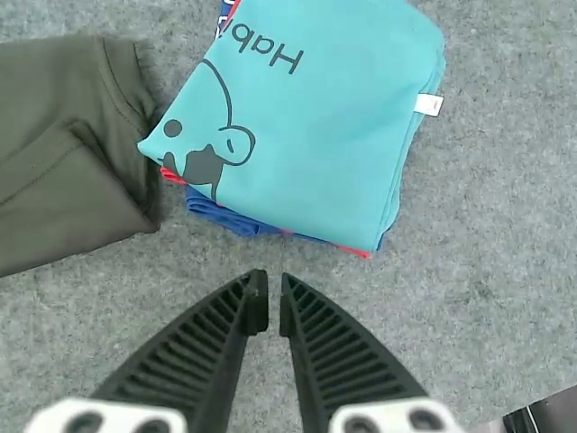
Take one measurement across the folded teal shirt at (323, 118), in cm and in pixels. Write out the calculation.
Actual size ≈ 13.4 cm
Endpoints: (196, 66), (407, 152)
Size in pixels = √((407 − 196)² + (152 − 66)²) = 228 px
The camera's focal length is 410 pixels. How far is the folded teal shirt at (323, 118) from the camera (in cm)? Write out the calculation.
Distance = focal length × actual size / size in pixels = 410 × 13.4 / 228 = 24.1 cm
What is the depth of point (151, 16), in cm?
28.3
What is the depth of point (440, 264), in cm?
32.1
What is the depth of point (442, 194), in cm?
32.7
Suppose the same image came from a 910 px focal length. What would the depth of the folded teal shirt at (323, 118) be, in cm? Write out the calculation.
Distance = focal length × actual size / size in pixels = 910 × 13.4 / 228 = 53.5 cm
